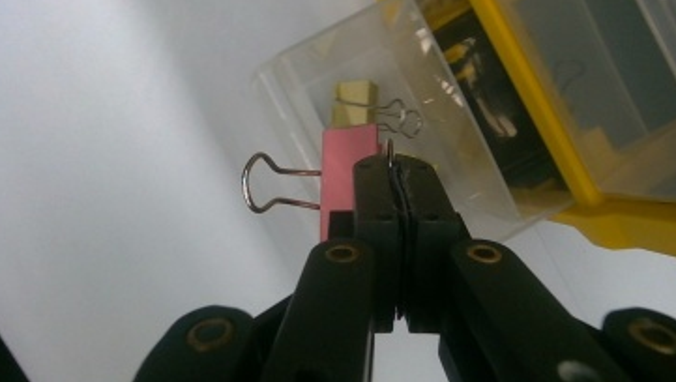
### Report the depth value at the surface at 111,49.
Approximately 26.8 cm

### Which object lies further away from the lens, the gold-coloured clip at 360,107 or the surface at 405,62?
The surface at 405,62

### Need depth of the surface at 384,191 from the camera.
Approximately 9.4 cm

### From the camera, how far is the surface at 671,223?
Approximately 12.5 cm

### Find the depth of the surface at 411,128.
Approximately 27.9 cm

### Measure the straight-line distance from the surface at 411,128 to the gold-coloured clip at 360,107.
Approximately 5.9 cm

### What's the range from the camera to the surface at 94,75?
Approximately 26.8 cm

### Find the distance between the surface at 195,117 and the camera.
Approximately 27.4 cm

